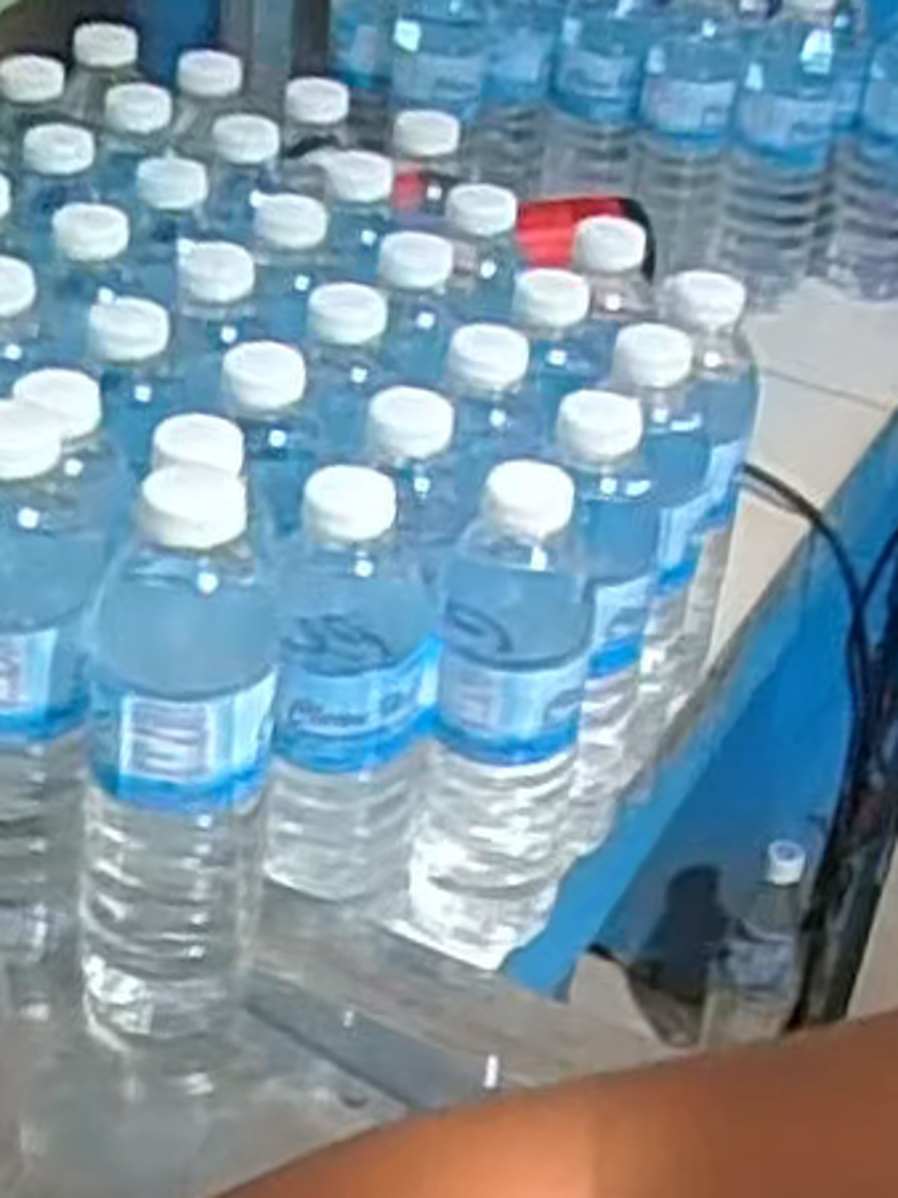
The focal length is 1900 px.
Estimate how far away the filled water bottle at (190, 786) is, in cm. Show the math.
Opposite edges: (190, 463), (163, 1043)
Real size: about 19.3 cm
Apparent size = sqrt((190 - 163)^2 + (1043 - 463)^2) = 581 px
Depth = focal length * real size / apparent size = 1900 * 19.3 / 581 = 63.1 cm
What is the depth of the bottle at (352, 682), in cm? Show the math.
Opposite edges: (368, 466), (344, 902)
Real size: about 16.1 cm
Apparent size = sqrt((368 - 344)^2 + (902 - 466)^2) = 437 px
Depth = focal length * real size / apparent size = 1900 * 16.1 / 437 = 70.0 cm
